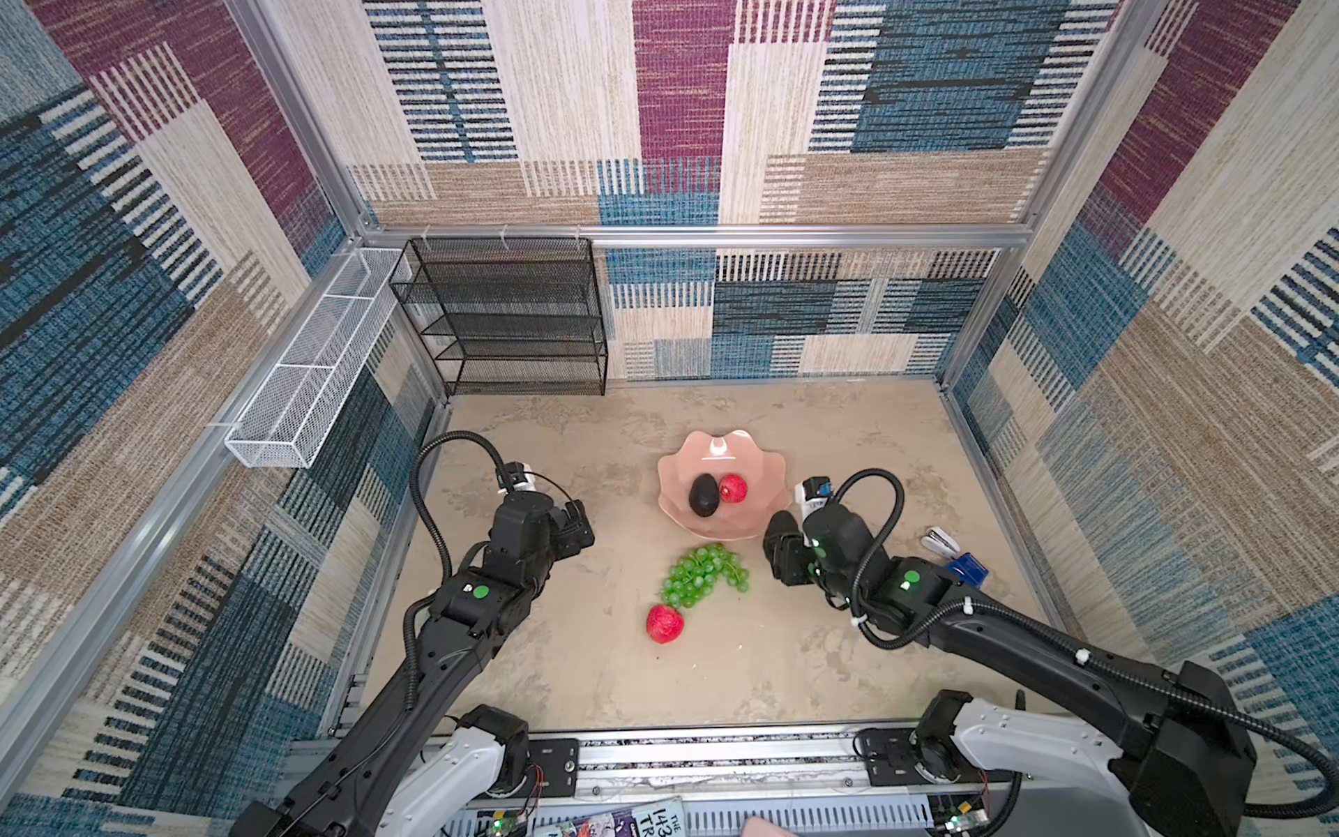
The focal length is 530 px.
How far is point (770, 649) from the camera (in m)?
0.854
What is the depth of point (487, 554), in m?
0.588
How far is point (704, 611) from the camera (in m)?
0.895
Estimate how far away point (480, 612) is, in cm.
53.4
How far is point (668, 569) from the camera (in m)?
0.929
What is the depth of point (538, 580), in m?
0.614
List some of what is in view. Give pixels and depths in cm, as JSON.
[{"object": "black wire shelf rack", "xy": [494, 322], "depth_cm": 114.1}, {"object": "green fake grape bunch", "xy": [694, 575], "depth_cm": 88.8}]
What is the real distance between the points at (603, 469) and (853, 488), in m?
0.546
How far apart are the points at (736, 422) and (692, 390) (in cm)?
13.8
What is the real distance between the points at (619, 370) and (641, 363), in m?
0.055
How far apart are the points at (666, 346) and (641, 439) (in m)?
0.223
